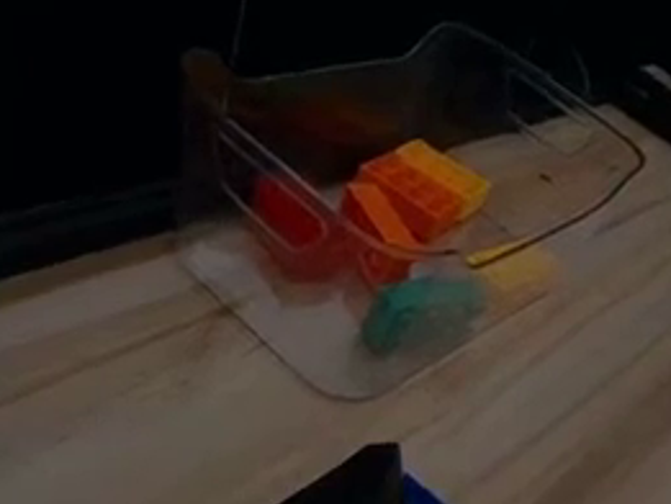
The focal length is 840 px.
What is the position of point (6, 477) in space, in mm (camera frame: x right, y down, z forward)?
(-127, 89, 352)

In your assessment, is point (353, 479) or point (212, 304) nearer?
point (353, 479)

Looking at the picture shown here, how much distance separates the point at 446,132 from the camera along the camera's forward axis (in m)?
0.652

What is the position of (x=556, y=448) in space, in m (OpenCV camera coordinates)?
(0.120, 0.108, 0.440)

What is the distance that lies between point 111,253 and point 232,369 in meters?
0.096

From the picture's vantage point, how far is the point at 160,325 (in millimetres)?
440

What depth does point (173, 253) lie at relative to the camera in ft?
1.591

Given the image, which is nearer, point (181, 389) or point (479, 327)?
point (181, 389)

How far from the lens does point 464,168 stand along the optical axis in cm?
60.6

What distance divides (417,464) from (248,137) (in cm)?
17.9

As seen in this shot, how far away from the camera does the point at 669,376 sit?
0.522 m

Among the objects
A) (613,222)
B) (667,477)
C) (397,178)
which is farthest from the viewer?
(613,222)

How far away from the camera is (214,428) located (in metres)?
0.395

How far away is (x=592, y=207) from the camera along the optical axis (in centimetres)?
67.8

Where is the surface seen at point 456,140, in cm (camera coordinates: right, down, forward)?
(9.7, -9.0, 67.4)

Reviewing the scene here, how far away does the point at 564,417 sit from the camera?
1.515ft

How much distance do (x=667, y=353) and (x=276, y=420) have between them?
28.7cm

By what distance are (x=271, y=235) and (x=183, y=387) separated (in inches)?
4.26

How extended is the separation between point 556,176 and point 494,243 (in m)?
0.158

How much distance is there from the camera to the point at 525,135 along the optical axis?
0.751m

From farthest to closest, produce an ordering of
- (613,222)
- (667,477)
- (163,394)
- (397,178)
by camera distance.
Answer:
(613,222) → (397,178) → (667,477) → (163,394)

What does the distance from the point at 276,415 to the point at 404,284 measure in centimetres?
9.6

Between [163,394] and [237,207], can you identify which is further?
[237,207]
